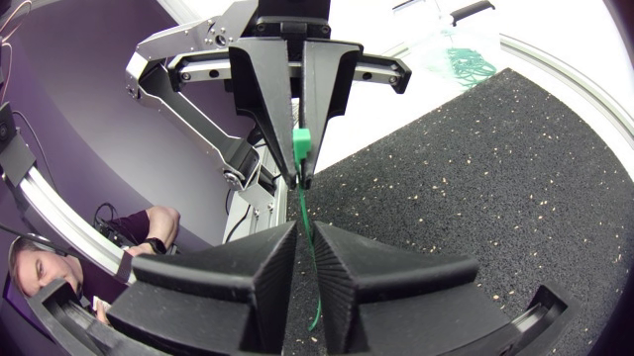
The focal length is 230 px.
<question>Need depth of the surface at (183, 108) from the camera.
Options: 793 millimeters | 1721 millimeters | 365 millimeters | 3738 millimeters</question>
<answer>365 millimeters</answer>
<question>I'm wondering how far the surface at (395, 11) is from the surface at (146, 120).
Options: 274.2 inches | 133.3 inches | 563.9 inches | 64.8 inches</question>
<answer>64.8 inches</answer>
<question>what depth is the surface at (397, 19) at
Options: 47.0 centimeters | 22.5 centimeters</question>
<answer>47.0 centimeters</answer>
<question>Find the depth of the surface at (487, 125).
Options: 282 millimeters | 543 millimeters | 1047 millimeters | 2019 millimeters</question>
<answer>282 millimeters</answer>
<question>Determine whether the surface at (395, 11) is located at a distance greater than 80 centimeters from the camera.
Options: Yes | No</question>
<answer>No</answer>
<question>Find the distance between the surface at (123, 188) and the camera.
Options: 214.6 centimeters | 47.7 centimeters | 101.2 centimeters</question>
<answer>101.2 centimeters</answer>
